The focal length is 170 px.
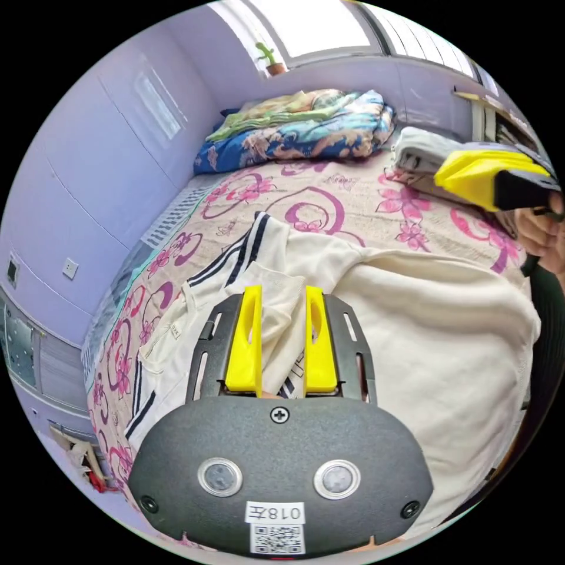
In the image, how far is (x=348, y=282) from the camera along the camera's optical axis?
0.808 feet

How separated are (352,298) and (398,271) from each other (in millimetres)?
95

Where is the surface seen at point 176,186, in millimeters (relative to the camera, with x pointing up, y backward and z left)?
(826, -1031, 884)

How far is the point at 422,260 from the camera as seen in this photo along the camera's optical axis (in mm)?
225

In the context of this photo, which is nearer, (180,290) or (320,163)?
(180,290)

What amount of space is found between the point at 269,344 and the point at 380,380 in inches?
5.94

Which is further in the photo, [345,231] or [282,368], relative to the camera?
[345,231]

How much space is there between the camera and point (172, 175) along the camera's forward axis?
96.3cm

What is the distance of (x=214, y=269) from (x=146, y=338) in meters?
0.29

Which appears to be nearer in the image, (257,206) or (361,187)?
(361,187)

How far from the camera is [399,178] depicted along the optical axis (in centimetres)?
32.2

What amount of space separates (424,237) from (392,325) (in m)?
0.20

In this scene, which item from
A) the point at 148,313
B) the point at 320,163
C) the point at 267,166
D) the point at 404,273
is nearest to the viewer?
the point at 404,273

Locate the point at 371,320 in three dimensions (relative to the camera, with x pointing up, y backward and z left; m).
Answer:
(-0.047, -0.212, -0.122)

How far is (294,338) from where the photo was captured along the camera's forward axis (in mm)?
218

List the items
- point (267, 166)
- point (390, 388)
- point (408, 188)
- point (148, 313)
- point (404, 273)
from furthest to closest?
point (267, 166)
point (148, 313)
point (408, 188)
point (404, 273)
point (390, 388)

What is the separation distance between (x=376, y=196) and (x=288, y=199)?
0.24 meters

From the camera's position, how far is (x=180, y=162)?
0.96m

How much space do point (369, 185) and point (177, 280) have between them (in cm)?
61.2

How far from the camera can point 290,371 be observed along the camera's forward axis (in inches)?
7.73

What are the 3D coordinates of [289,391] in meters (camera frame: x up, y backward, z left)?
(-0.131, -0.183, -0.007)

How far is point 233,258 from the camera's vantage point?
0.36 metres

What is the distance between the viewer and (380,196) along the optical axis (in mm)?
333
